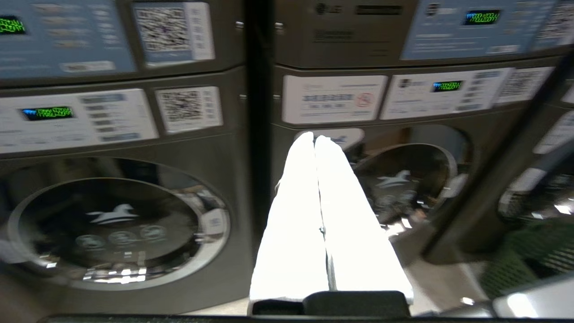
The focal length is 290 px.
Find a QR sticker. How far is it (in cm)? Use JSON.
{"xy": [162, 21], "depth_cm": 42.4}
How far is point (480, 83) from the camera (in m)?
0.61
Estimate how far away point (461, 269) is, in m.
1.30
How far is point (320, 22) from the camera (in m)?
0.47
